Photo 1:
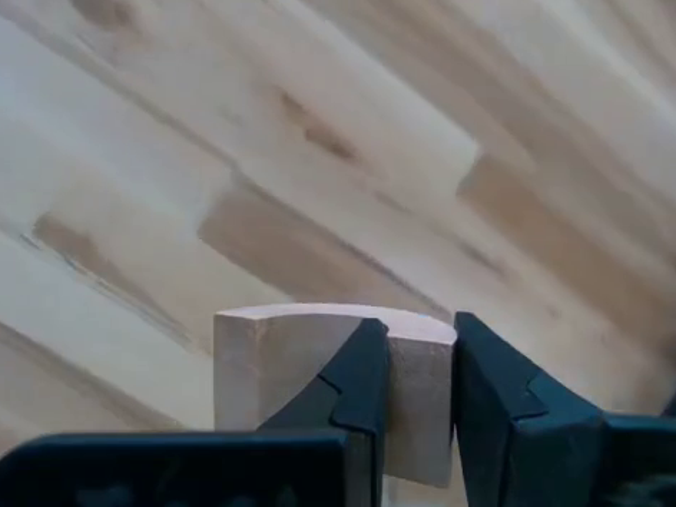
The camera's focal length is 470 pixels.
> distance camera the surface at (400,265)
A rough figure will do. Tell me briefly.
Looks like 261 mm.
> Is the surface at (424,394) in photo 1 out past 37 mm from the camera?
Yep.
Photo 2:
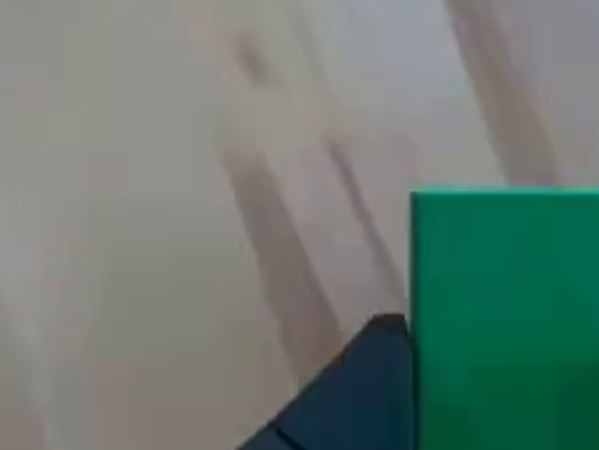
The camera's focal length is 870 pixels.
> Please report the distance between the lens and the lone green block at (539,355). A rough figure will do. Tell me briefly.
About 92 mm.
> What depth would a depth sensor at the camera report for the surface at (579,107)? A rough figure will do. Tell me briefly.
Around 131 mm.
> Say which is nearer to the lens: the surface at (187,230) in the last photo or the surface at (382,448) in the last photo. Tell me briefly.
the surface at (382,448) in the last photo
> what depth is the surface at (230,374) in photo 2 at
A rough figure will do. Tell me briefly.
About 144 mm.
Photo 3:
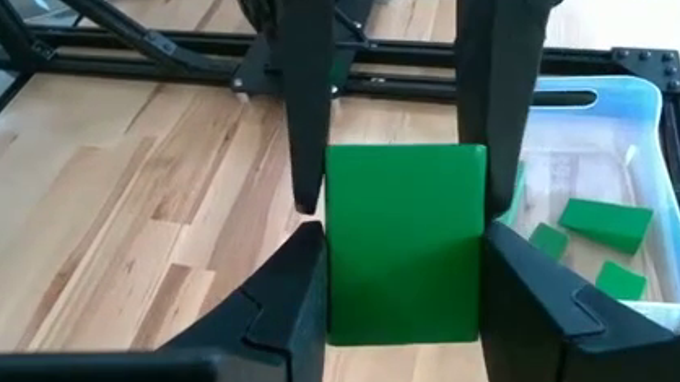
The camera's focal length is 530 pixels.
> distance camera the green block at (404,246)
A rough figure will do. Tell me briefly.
Roughly 98 mm from the viewpoint.
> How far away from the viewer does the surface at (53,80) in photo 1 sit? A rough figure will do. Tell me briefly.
Depth: 232 mm.
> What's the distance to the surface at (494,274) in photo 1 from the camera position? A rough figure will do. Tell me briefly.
It's 269 mm away.
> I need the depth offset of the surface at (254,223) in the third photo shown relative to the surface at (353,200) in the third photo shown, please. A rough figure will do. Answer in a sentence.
The surface at (254,223) in the third photo shown is farther by 385 mm.
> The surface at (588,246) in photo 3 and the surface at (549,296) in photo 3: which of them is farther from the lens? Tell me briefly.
The surface at (588,246) in photo 3 sits farther back.
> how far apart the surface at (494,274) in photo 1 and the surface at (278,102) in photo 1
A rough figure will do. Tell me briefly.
roughly 156 mm
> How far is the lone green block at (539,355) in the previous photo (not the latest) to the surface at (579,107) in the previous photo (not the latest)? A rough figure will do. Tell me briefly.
That's roughly 55 mm.
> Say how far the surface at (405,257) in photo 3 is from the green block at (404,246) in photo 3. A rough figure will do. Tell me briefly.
My estimate is 2 mm.
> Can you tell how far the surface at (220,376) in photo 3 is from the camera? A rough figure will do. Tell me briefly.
About 42 mm.
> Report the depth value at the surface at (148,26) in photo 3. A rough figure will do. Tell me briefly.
About 693 mm.
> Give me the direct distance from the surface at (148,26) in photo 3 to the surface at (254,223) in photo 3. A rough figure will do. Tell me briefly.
Looks like 373 mm.
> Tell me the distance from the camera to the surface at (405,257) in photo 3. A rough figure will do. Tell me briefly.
Depth: 99 mm.
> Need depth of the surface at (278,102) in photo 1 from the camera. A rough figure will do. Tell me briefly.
The depth is 246 mm.
